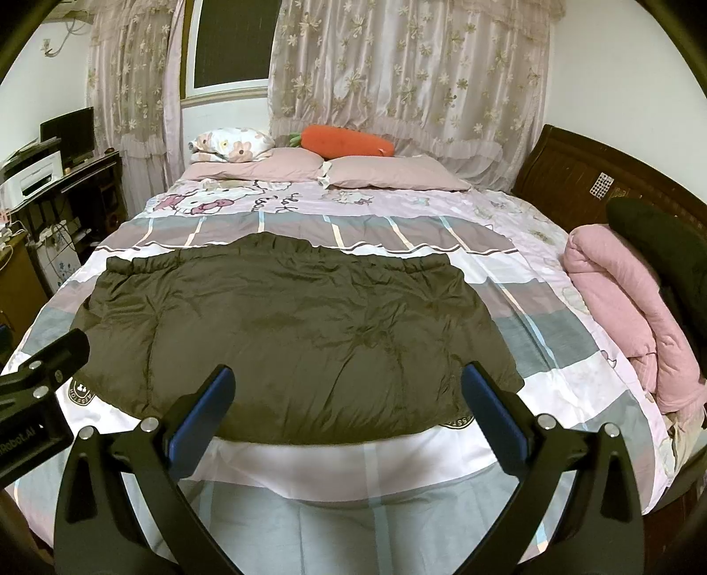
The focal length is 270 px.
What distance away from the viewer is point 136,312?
0.309 meters

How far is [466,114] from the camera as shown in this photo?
4.292 ft

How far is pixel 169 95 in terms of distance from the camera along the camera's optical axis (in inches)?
42.47

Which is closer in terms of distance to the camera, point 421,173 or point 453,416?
point 453,416

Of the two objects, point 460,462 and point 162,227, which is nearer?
point 460,462

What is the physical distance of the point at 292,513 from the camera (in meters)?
0.235

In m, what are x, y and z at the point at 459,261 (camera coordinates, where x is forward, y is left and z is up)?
(0.706, -0.297, 0.083)

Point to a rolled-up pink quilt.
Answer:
(619, 309)

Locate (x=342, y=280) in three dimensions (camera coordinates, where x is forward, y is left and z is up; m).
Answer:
(0.384, 0.012, 0.016)

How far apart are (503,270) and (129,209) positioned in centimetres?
225.3

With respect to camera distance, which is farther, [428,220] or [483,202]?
[483,202]

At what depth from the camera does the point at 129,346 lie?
10.61 inches

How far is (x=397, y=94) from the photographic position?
49.99 inches

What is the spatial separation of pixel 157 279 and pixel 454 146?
1.676 meters

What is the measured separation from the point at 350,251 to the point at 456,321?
403 mm

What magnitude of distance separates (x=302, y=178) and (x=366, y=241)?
2.069ft

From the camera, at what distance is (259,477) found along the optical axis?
0.867ft

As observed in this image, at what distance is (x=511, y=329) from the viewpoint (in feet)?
1.673
